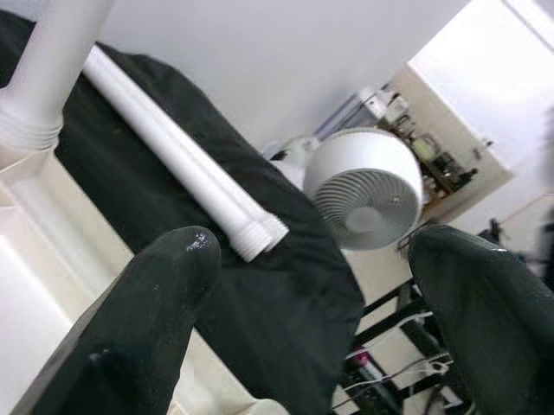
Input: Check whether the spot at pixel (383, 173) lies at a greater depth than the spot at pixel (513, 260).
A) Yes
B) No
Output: A
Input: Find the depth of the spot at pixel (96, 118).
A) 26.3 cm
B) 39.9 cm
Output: B
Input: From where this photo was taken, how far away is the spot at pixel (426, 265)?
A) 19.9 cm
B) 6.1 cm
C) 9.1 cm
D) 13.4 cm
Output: C
